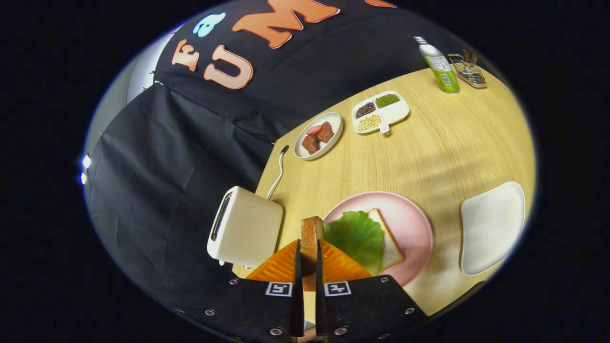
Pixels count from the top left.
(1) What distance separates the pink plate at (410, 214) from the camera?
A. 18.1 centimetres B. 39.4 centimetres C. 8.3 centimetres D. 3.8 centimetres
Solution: A.
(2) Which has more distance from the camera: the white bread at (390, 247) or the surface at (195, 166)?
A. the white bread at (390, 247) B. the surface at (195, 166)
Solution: B.
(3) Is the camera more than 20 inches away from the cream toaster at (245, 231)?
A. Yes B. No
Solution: B.
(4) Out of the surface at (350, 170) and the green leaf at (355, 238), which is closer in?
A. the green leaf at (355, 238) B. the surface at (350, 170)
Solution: A.
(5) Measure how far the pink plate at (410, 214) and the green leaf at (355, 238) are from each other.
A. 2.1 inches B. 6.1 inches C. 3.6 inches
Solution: C.
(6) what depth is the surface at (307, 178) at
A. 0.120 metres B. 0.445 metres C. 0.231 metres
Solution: B.
